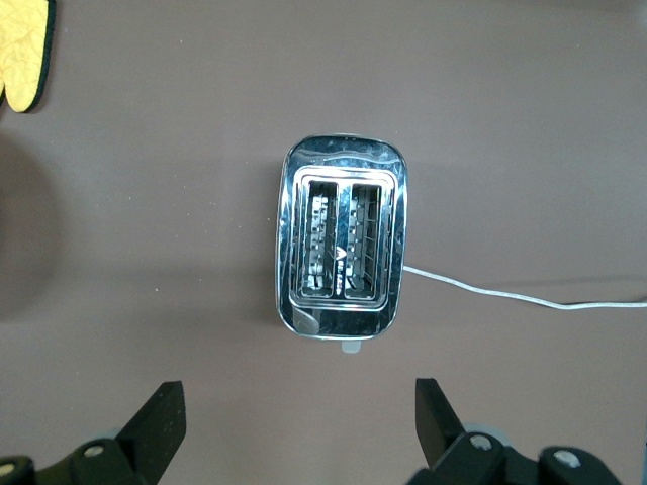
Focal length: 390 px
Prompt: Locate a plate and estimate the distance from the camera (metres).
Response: This photo doesn't show any plate.

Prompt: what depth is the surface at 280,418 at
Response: around 0.676 meters

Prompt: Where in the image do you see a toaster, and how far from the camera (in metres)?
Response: 344,248, 0.476 meters

